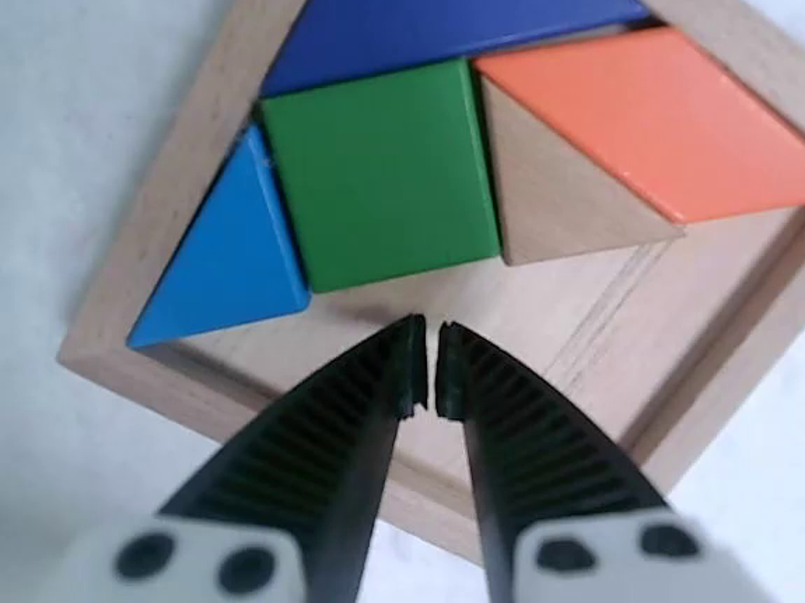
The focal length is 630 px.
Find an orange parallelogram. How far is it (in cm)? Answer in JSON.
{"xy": [665, 115], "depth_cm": 11.5}
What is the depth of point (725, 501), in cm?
14.9
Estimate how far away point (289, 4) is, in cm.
10.8
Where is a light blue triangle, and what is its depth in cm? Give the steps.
Location: (226, 260)
Edge pixels: (188, 232), (309, 300)
Apparent span = √((309 − 188)² + (300 − 232)²) = 139 px
True span ≈ 2.5 cm
Depth = focal length × true span / apparent span = 630 × 2.5 / 139 = 11.3 cm
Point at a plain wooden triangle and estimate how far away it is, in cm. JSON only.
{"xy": [560, 211], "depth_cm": 11.9}
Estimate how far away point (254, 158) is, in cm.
11.3
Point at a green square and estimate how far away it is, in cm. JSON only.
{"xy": [381, 169], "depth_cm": 11.4}
